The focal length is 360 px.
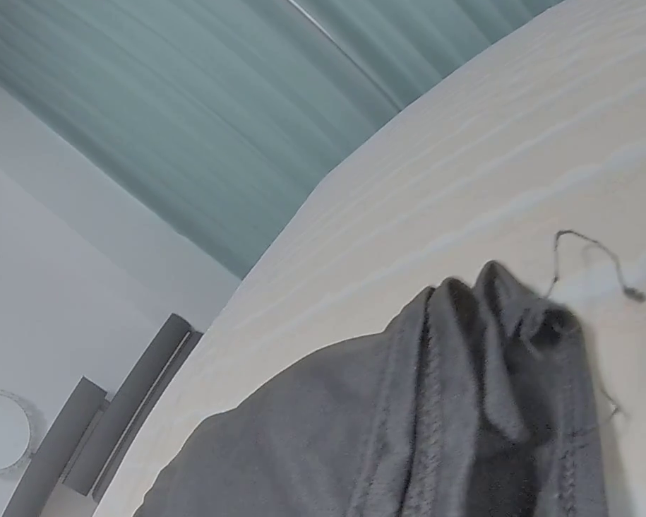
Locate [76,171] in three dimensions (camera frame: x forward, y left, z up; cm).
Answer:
(226.2, 159.9, 64.9)

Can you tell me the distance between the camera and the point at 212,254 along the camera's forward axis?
254.0cm

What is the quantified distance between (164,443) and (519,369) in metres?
0.497

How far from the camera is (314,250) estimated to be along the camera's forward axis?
0.509 meters

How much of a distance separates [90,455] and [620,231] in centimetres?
229.5

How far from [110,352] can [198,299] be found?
65.0 centimetres

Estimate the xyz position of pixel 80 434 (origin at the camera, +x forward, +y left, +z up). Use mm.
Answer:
(1670, 1369, -853)

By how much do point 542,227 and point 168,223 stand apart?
2616 mm

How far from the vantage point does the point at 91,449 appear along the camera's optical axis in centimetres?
165.1

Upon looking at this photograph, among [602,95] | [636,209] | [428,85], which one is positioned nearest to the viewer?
[636,209]

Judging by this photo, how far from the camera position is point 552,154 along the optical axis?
191mm

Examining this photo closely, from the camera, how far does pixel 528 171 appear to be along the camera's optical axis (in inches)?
7.82

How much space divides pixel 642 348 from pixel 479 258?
101 millimetres

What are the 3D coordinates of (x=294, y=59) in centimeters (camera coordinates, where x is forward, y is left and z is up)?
(153.1, 13.3, 83.5)

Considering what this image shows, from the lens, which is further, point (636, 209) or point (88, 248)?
point (88, 248)

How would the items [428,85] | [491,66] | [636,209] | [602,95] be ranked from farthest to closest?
[428,85], [491,66], [602,95], [636,209]

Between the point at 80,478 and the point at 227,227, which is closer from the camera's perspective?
the point at 80,478

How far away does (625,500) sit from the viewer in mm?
48

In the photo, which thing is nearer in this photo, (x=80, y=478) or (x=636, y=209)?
(x=636, y=209)

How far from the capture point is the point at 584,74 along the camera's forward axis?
9.94 inches

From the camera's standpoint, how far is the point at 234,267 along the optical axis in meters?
2.555

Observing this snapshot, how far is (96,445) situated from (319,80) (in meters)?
2.088

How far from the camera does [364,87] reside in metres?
1.502
